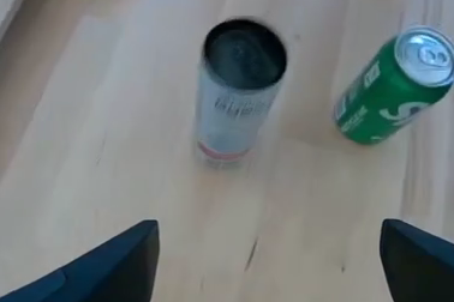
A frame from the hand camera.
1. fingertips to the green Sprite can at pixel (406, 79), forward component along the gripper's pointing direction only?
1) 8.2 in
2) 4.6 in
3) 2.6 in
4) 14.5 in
1
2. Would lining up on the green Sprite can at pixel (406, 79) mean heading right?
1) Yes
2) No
1
